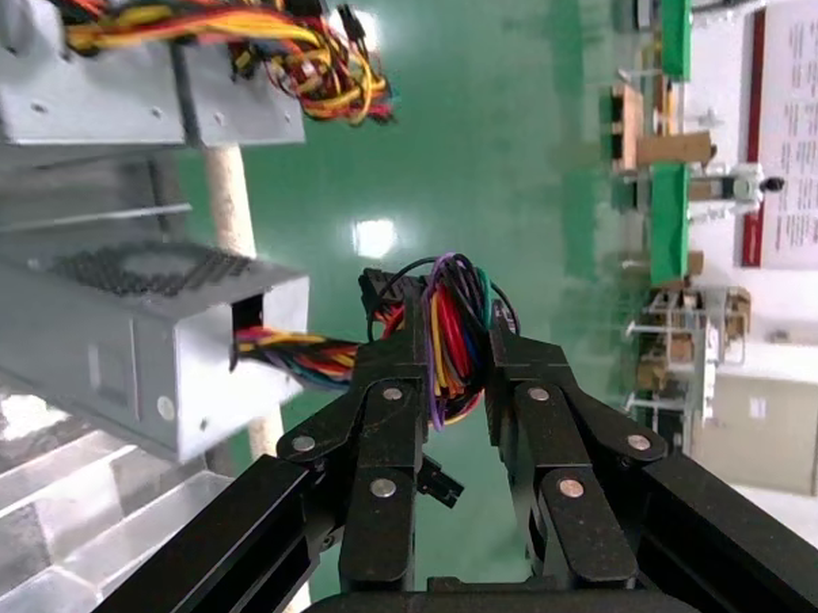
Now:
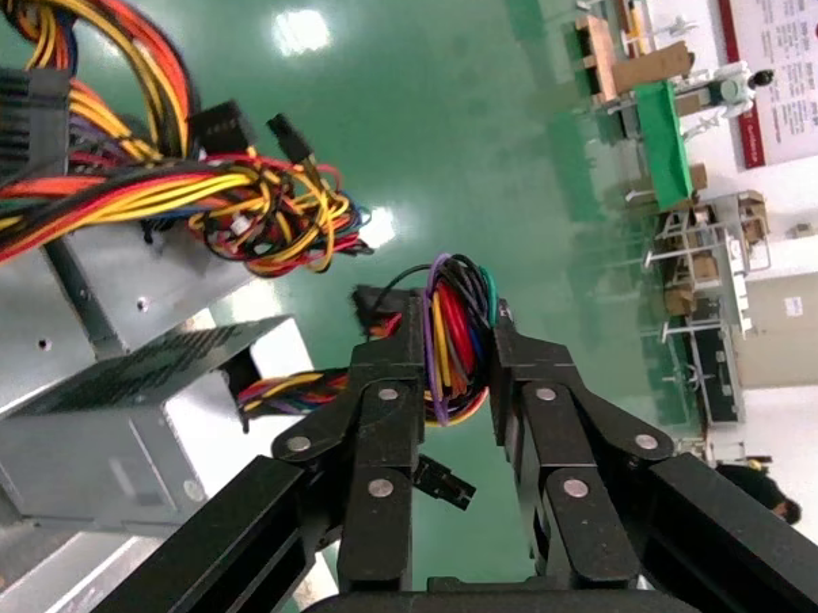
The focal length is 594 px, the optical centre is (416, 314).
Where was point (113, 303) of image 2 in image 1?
[203, 108]
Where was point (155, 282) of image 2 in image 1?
[232, 107]
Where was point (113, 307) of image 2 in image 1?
[202, 111]
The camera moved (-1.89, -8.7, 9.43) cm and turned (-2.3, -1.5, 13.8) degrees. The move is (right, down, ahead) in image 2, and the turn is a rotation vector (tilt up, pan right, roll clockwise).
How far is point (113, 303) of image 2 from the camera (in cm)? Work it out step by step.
In image 1: (203, 108)
Lens distortion: small
With the camera's turn undone = (203, 108) rotated by (2.3, 1.5, -13.8) degrees = (172, 139)
Shift in y = 139 − 303 = -164 px
Pixels from centre = 139 − 314 = -175 px
Depth = (focal length × move down − pixels from centre × move ahead) / shift = (594 × (-8.7) − (-175) × 9.43) / (-164) = (-5167.8 − (-1650.25)) / (-164) = -3517.55 / (-164) = 21.4 cm
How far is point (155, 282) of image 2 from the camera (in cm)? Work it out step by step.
In image 1: (232, 107)
Lens distortion: small
With the camera's turn undone = (232, 107) rotated by (2.3, 1.5, -13.8) degrees = (199, 131)
Shift in y = 131 − 282 = -151 px
Pixels from centre = 131 − 314 = -183 px
Depth = (focal length × move down − pixels from centre × move ahead) / shift = (594 × (-8.7) − (-183) × 9.43) / (-151) = (-5167.8 − (-1725.69)) / (-151) = -3442.11 / (-151) = 22.8 cm
